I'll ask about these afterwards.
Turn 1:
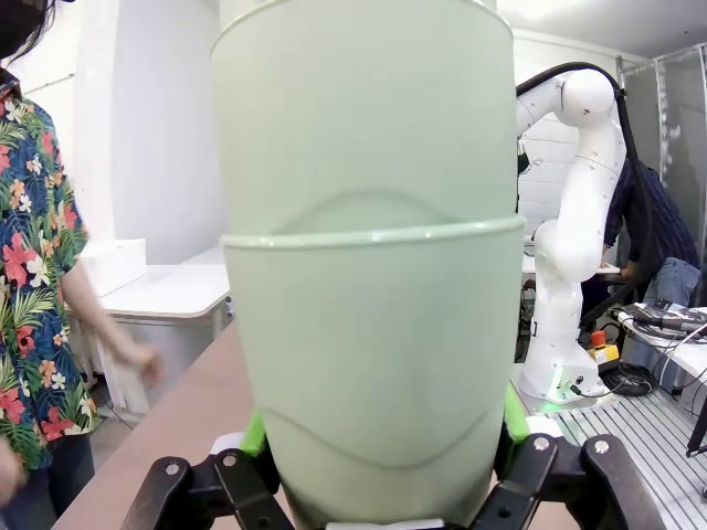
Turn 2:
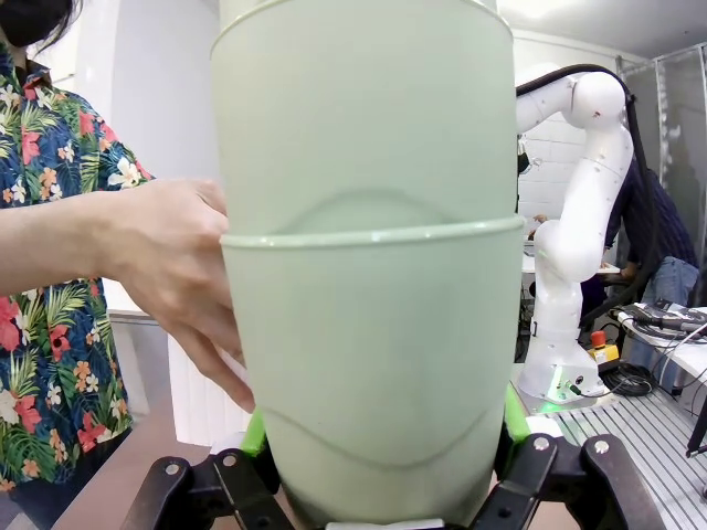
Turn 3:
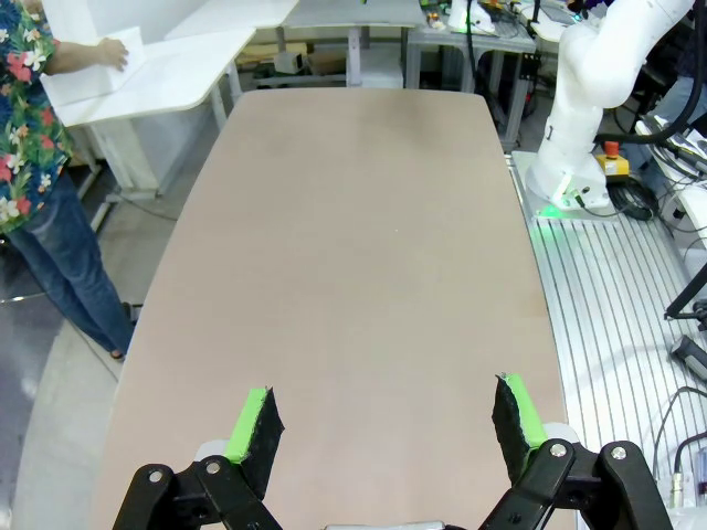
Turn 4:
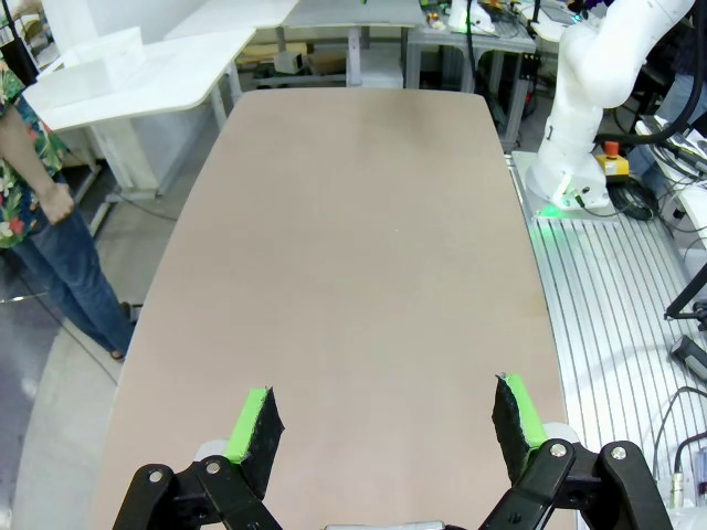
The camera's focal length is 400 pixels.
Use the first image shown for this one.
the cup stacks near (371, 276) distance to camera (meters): 0.071
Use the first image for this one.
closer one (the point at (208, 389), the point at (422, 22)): point at (422, 22)
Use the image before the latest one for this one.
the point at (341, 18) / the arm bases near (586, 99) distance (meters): 1.319
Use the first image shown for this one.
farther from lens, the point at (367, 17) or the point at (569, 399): point at (569, 399)
